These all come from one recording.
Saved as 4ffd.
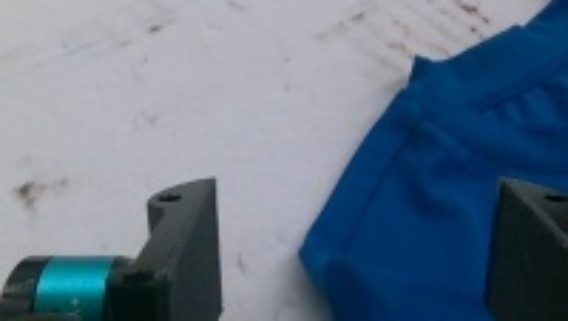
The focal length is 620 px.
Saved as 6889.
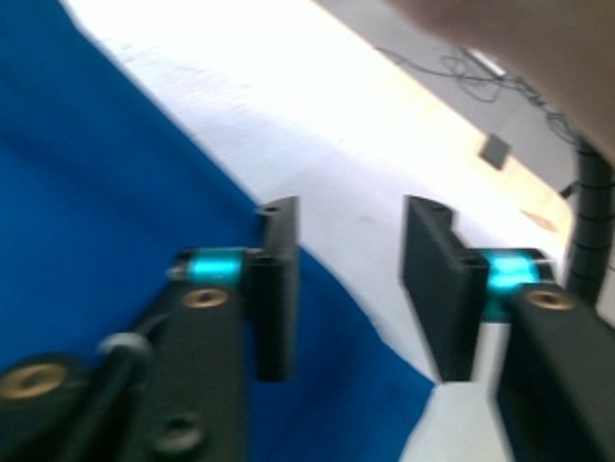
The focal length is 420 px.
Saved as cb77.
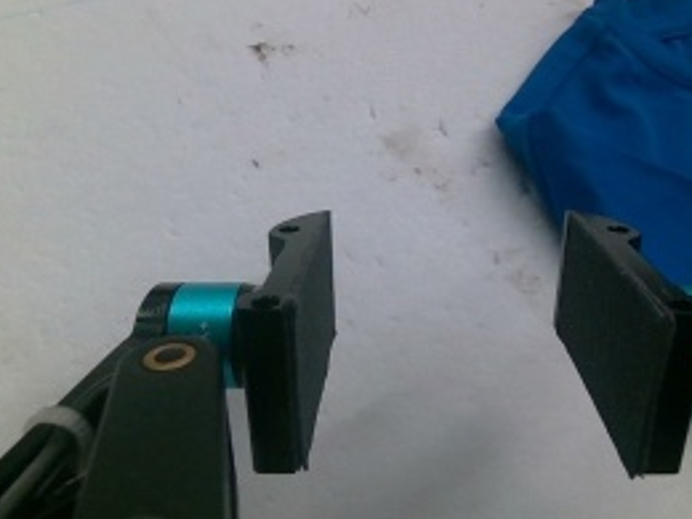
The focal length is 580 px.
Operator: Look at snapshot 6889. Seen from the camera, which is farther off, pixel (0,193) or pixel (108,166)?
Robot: Pixel (108,166).
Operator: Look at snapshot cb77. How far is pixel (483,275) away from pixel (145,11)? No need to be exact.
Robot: ~13 cm.
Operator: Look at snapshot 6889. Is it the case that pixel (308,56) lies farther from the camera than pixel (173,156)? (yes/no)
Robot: Yes.
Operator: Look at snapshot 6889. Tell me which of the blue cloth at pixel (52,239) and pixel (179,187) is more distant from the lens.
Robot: Pixel (179,187).
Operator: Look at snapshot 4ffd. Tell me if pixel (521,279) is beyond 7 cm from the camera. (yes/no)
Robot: Yes.
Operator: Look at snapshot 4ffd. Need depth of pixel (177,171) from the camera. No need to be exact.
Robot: ~18 cm.
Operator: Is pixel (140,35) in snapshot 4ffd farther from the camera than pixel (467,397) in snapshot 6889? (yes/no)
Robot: Yes.
